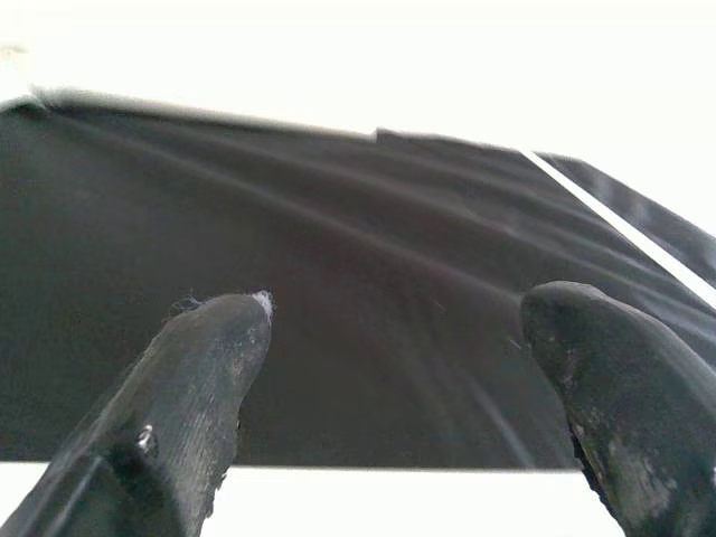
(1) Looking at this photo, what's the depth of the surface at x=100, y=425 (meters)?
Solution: ~0.057 meters.
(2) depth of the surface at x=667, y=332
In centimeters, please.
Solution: ~7.0 centimeters.
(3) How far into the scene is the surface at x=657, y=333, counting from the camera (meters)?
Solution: ~0.070 meters.
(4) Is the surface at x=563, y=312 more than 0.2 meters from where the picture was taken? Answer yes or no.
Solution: No.
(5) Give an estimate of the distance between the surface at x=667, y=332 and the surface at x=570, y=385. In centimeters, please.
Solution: ~1.8 centimeters.
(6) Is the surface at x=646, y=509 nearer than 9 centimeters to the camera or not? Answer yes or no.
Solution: Yes.
